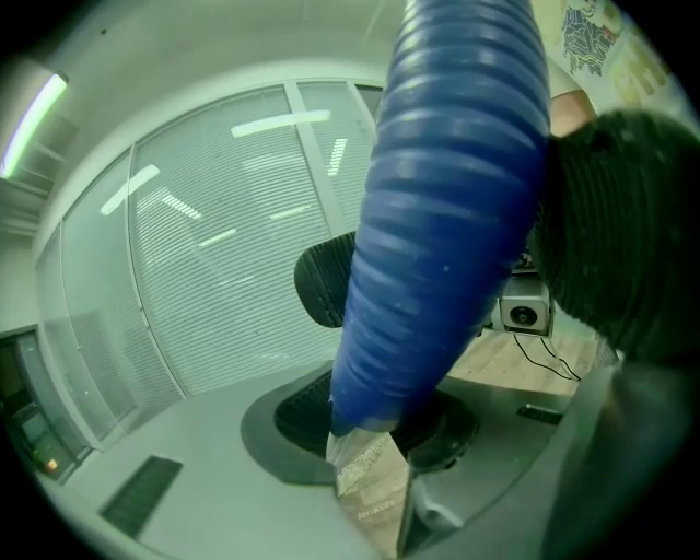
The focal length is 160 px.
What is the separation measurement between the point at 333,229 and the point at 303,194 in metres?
0.251

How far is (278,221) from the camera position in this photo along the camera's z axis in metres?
0.776

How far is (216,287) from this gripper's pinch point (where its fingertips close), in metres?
0.924

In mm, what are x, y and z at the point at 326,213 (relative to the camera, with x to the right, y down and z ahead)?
(-151, -347, 839)

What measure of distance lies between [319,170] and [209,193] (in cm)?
62.4

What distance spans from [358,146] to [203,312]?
131.3 centimetres

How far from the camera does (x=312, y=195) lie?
819 millimetres

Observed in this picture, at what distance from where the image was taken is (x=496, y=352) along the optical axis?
3.586ft

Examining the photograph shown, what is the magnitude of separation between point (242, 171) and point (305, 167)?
1.162ft

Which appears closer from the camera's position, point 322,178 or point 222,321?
point 222,321

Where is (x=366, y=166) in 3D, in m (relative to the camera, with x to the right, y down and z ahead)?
(0.074, -0.691, 0.903)

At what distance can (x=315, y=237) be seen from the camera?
832 mm

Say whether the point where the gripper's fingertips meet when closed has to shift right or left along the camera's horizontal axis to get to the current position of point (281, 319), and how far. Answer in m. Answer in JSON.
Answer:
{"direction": "left", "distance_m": 0.384}

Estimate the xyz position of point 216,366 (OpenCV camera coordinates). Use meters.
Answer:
(-0.769, 0.489, 0.693)

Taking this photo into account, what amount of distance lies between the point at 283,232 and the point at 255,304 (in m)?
0.394

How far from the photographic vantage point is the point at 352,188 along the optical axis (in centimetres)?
88.1

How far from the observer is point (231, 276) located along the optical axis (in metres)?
0.719

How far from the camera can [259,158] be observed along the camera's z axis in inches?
28.56

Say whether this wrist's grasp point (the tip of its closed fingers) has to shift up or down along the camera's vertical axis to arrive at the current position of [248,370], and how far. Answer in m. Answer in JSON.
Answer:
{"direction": "down", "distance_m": 0.448}

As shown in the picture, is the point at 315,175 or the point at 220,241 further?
the point at 315,175

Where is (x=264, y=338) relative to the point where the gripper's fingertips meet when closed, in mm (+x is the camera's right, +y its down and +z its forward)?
(-480, 258, 662)

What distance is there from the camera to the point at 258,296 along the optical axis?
76.1 cm

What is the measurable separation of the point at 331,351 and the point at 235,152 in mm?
1267

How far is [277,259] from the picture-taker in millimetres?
782
